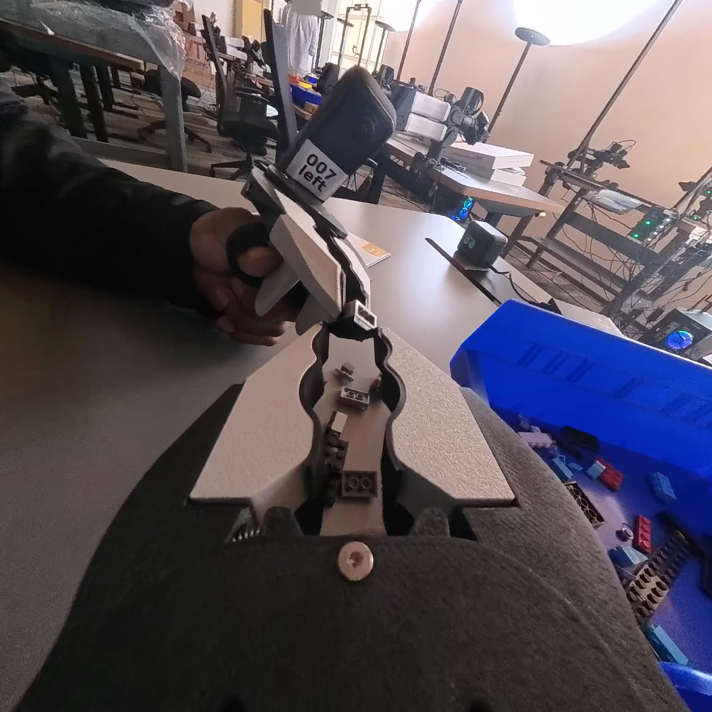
3D dist the surface at x=223, y=251 to the surface at x=443, y=8 (centimeters): 566
relative depth the surface at x=93, y=172 wrt the surface at x=277, y=241 (centimeters): 9
distance between the surface at x=701, y=424 and the surface at x=572, y=277 (centimeters): 368
the surface at x=88, y=233 camera depth (centimeters): 25
the surface at x=701, y=424 depth from viewpoint (centimeters): 27
